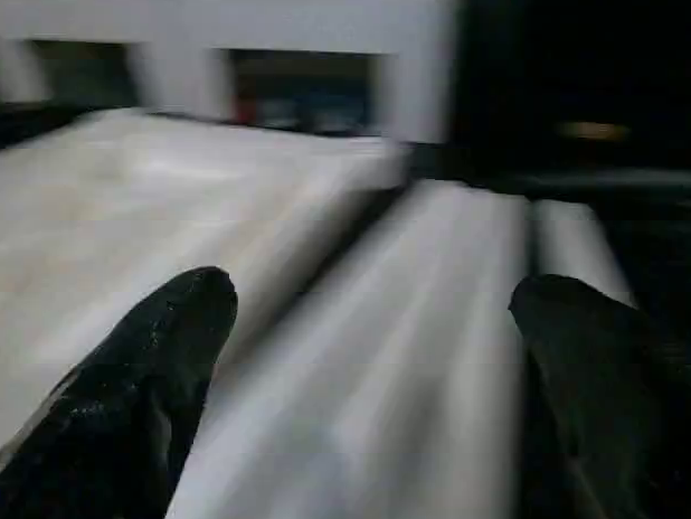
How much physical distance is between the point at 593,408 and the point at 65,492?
0.074m

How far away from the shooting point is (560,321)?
81mm

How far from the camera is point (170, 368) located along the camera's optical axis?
2.57 inches

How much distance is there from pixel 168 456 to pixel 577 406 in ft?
0.216

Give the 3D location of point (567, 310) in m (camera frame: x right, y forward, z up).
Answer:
(0.041, 0.081, -0.009)

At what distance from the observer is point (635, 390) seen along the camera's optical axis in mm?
64

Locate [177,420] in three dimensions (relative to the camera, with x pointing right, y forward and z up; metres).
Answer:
(-0.026, 0.067, -0.025)

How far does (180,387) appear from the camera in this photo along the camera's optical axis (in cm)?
6.8

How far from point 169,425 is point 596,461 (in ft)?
0.216

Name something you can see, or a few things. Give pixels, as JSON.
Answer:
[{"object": "legs", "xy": [436, 323]}]

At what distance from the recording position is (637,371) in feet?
0.210

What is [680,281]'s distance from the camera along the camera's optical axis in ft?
0.807

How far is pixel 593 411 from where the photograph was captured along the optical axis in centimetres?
7.1

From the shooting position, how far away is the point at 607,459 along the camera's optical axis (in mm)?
67
